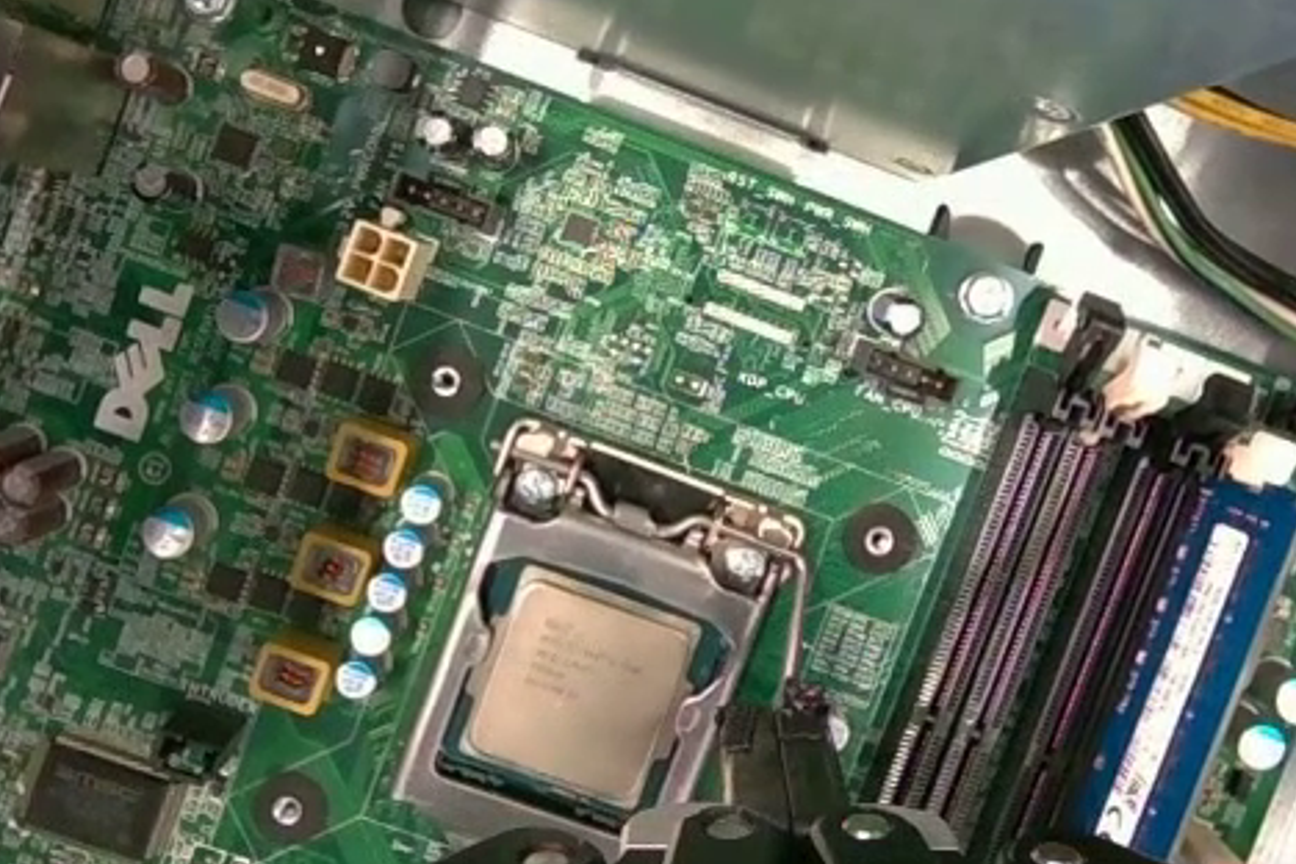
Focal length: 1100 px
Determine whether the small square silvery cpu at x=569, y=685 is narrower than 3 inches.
Yes.

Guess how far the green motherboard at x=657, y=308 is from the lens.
17.8 centimetres.

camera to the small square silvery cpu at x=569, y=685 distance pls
17.4 centimetres.

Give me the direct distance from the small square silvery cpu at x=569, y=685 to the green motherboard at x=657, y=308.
6.2 centimetres.

